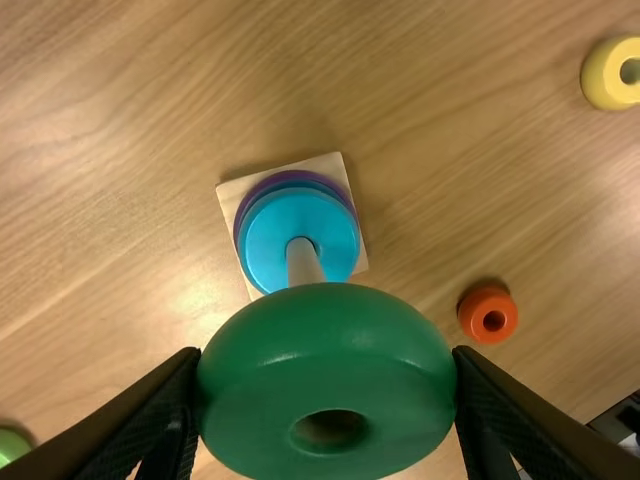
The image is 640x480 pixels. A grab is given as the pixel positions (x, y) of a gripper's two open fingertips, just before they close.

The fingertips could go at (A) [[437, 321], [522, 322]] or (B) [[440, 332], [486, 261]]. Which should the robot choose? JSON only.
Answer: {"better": "A", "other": "slips"}

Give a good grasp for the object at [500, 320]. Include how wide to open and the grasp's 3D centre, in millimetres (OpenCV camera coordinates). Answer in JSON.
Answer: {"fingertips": [[456, 343], [507, 277]], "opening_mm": 65, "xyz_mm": [123, 57, 303]}

